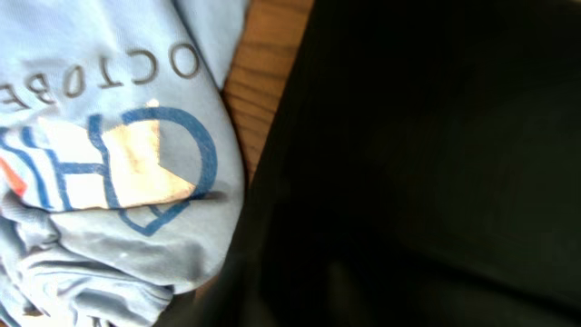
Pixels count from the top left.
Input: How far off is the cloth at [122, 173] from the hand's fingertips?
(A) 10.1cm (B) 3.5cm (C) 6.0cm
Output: (A) 10.1cm
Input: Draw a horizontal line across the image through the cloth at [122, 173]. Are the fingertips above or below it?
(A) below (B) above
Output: (A) below
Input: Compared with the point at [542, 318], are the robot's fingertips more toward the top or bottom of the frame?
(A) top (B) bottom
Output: (A) top
